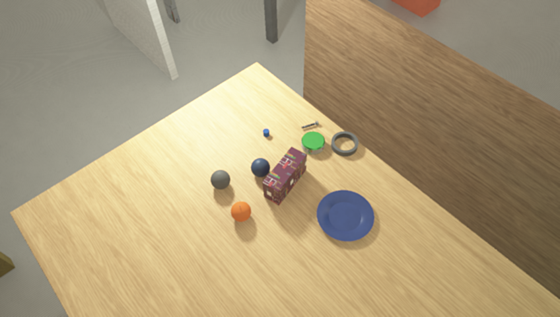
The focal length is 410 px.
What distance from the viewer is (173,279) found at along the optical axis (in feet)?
4.02

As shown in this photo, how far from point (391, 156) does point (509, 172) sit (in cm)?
56.3

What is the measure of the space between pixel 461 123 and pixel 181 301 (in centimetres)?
111.1

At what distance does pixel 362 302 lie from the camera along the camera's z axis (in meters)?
1.17

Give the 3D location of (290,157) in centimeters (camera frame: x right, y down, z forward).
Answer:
(3.6, -0.3, 135.5)

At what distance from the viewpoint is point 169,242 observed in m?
1.29

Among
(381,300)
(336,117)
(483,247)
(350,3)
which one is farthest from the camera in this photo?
(336,117)

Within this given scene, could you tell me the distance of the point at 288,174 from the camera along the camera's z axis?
4.321 ft

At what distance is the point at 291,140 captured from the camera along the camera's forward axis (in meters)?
1.51

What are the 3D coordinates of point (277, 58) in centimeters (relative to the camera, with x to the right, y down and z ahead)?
(-1.9, -64.4, 265.4)

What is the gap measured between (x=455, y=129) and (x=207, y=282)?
1022 millimetres

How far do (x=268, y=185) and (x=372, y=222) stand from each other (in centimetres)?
34.7

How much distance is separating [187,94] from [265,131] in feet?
3.75

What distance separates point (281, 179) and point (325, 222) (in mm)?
194

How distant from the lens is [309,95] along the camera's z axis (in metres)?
2.17

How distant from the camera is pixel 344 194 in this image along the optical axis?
4.473 ft

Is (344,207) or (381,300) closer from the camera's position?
(381,300)

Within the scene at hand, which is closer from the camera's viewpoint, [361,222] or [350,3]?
[361,222]

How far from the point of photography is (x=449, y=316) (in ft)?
3.77

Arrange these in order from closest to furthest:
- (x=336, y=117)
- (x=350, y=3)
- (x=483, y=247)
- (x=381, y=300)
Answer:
1. (x=381, y=300)
2. (x=483, y=247)
3. (x=350, y=3)
4. (x=336, y=117)

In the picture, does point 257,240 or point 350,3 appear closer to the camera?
point 257,240

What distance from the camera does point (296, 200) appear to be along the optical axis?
4.492ft

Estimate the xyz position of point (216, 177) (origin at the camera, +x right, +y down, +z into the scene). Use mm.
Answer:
(-209, 64, 1352)
